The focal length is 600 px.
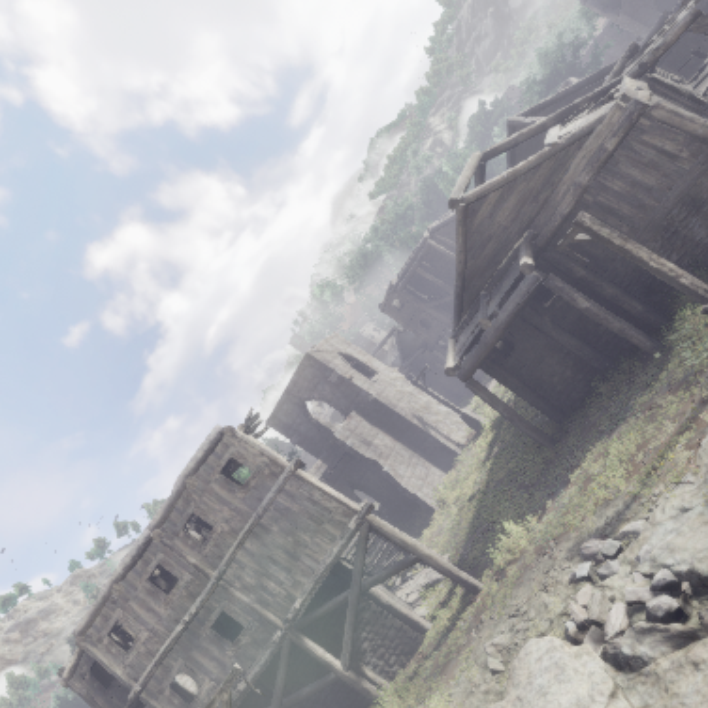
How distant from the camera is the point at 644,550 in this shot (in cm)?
1273

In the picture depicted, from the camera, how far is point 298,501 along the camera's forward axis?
19923 mm

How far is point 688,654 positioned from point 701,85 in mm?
26947

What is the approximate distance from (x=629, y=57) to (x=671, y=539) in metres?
22.1

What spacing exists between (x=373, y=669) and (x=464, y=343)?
12.3 m

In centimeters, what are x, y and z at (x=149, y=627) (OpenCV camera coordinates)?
(-689, 927, 1847)

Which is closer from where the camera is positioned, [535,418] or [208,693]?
[208,693]

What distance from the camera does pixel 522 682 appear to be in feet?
41.8

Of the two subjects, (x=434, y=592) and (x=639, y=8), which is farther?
(x=639, y=8)

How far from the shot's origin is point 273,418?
4006 centimetres

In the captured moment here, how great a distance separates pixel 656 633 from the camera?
10900 mm

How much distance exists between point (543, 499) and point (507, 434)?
12.5 meters

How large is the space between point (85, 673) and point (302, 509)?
10524mm

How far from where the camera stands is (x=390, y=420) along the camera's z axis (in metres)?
37.9

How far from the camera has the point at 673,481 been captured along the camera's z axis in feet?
44.5

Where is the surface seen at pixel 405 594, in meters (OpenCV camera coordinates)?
(2.16, 10.24, 24.72)

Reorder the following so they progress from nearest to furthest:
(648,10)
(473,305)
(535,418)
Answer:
(473,305)
(535,418)
(648,10)

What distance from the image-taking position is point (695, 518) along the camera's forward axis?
12467mm

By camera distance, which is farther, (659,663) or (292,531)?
(292,531)

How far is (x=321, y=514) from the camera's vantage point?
65.2 ft

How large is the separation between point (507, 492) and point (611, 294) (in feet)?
25.1

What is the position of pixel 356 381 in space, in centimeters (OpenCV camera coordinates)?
(0, 196, 3846)

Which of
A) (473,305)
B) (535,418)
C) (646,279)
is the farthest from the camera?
(535,418)
